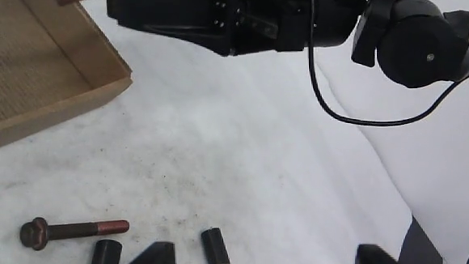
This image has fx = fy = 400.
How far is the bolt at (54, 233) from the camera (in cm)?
26.4
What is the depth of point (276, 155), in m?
0.52
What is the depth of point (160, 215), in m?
0.34
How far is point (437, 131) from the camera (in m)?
0.69
